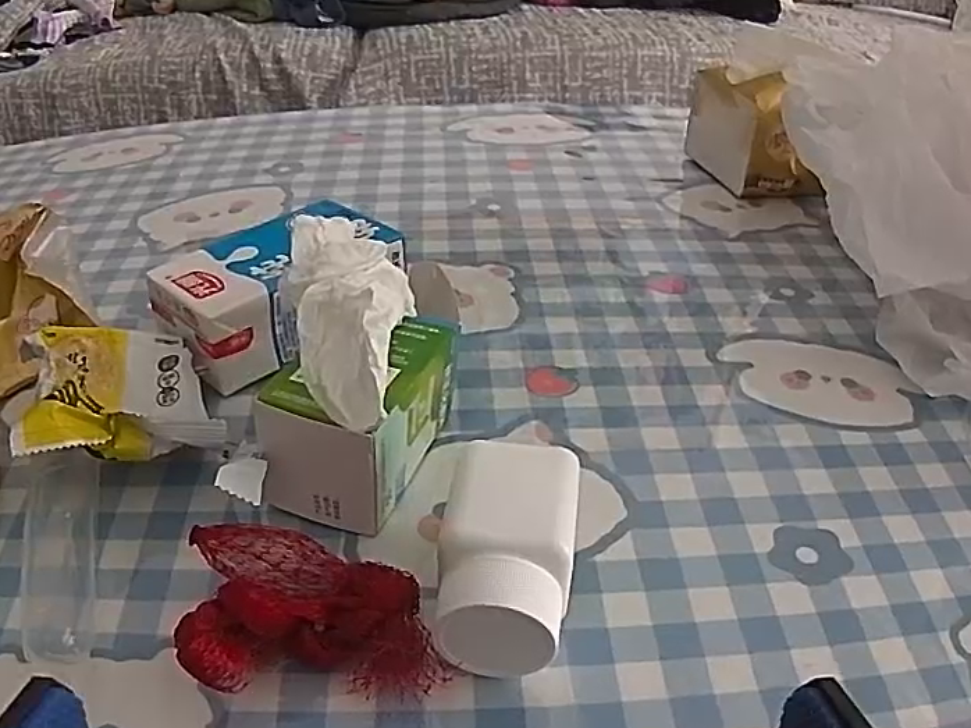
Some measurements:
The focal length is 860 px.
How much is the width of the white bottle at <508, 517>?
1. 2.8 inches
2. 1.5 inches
2. 1.5 inches

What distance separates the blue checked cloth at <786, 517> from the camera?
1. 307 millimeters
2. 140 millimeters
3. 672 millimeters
1. 307 millimeters

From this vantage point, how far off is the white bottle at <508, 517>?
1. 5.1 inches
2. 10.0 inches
2. 10.0 inches

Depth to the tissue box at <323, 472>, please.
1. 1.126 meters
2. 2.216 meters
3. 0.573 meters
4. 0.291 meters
4. 0.291 meters

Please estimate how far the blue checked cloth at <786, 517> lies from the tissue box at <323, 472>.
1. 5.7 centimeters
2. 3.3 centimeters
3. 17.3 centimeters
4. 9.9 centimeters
3. 17.3 centimeters

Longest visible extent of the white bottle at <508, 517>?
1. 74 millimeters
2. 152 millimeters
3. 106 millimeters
1. 74 millimeters

